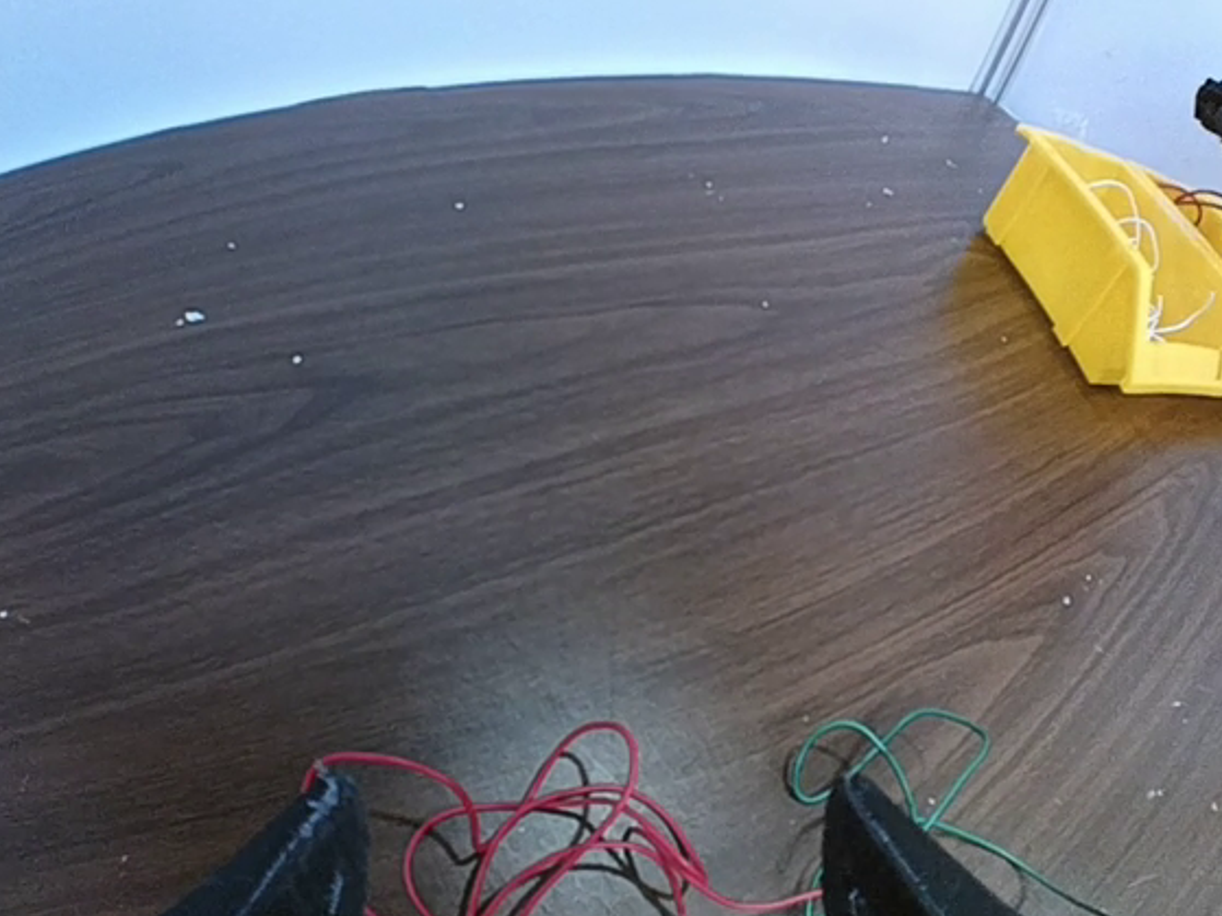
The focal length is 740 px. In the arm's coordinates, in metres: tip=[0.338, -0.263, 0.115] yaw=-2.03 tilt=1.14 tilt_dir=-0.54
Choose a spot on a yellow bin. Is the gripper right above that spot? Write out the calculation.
Yellow bin: at (1144, 300)
Spot straight below the gripper: (526, 885)
Offset right in the image ≈ 0.293 m
Offset up in the image ≈ 0.229 m
Image right, in the arm's axes = (cos(yaw), sin(yaw)) = (cos(-2.03), sin(-2.03)) = (-0.443, -0.896)
Image up, in the arm's axes = (-sin(yaw), cos(yaw)) = (0.896, -0.443)
Move = offset right · image right + offset up · image up = 0.293 · (-0.443, -0.896) + 0.229 · (0.896, -0.443) = (0.075, -0.364) m
Goal = tip + move = (0.338, -0.263) + (0.075, -0.364) = (0.413, -0.627) m
Distance to move = √(0.075² + (-0.364)²) = 0.372 m
Lined up (within 0.02 m)? 0.372 ≥ 0.02, so no
